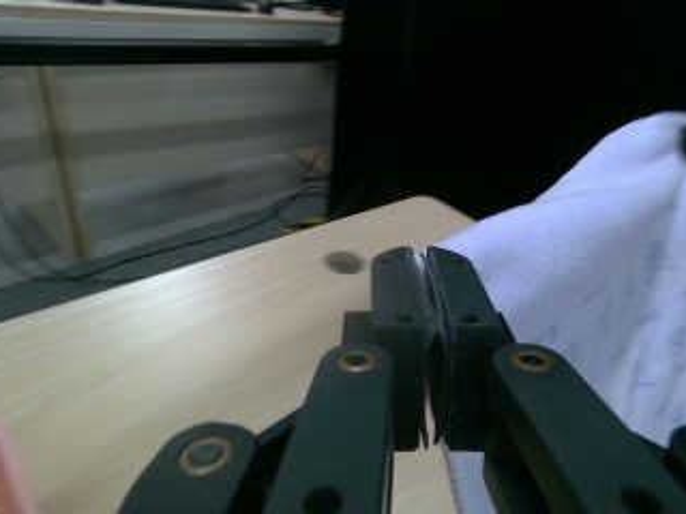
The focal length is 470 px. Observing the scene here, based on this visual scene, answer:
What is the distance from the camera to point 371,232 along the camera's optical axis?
645mm

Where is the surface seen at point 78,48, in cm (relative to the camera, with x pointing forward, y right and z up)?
(93.3, -51.2, 40.6)

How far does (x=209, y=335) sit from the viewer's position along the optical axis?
1.464 ft

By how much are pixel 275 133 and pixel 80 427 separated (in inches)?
62.92

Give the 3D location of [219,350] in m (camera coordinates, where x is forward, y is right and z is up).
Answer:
(0.431, -0.111, -0.085)

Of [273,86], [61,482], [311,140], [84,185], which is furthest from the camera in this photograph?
[311,140]

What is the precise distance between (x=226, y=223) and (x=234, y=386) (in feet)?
4.944

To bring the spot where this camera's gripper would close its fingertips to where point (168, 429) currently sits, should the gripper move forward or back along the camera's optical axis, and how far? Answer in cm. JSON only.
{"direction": "forward", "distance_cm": 24.7}

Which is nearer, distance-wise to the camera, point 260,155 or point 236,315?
point 236,315

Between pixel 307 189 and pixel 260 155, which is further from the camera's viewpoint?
pixel 307 189

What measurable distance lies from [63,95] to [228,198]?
0.786 meters

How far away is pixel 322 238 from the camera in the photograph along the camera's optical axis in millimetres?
613

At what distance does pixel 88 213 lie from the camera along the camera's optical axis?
5.584 feet

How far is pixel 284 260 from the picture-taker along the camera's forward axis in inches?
22.14

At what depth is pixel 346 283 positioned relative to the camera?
21.14 inches

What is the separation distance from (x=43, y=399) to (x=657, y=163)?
18.92 inches

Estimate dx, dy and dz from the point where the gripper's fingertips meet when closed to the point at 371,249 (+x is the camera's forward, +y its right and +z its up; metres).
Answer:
(0.493, 0.021, 0.017)

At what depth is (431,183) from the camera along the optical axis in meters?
1.519

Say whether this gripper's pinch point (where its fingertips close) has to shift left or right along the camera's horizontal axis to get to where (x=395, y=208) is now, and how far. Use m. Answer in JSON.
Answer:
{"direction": "right", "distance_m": 0.064}

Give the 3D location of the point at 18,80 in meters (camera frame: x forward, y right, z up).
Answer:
(1.163, -0.778, 0.425)

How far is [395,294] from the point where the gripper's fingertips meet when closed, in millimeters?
24

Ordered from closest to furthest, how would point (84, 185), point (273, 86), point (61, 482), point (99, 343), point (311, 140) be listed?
point (61, 482) < point (99, 343) < point (84, 185) < point (273, 86) < point (311, 140)

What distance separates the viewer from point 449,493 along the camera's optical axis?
33.9 cm

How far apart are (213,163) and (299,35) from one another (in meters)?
0.535

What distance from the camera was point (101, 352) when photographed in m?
0.414

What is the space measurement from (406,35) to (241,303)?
111.5 cm
